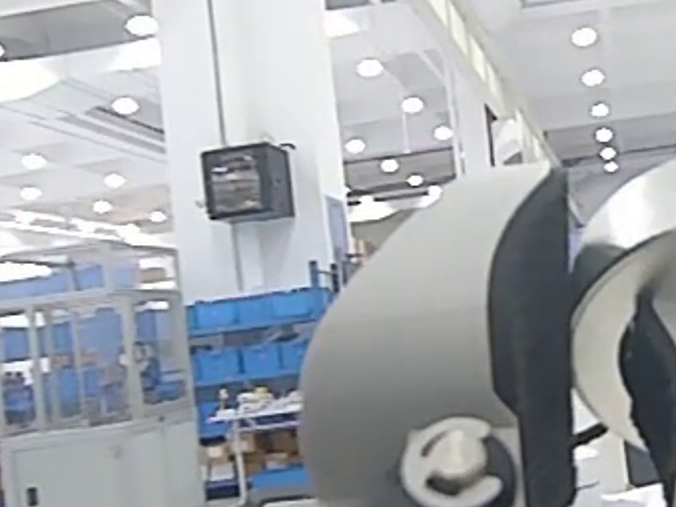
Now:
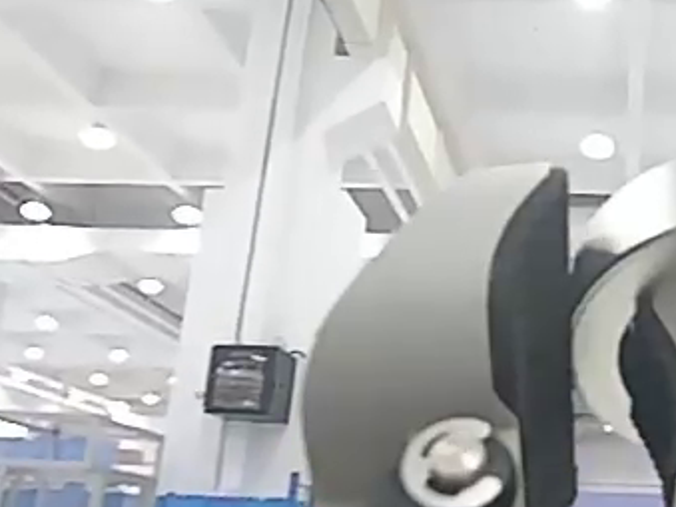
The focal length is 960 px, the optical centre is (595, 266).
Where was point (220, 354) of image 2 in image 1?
[210, 160]
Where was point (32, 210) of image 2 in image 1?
out of view
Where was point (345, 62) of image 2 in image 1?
out of view
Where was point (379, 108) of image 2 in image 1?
out of view
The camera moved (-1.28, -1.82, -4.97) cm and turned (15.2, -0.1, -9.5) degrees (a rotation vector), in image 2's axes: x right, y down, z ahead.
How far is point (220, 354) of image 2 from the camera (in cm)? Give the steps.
Same point in image 1: (210, 160)
Lens distortion: small
With the camera's turn undone = (210, 160) rotated by (-15.2, 0.1, 9.5) degrees = (215, 353)
Disparity in x = 215 - 220 = -5 px, too small to triangulate
Estimated depth ≈ 599.1 cm
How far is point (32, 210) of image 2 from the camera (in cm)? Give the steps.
Same point in image 1: out of view, so can't triangulate
Estimated depth ≈ 788.6 cm
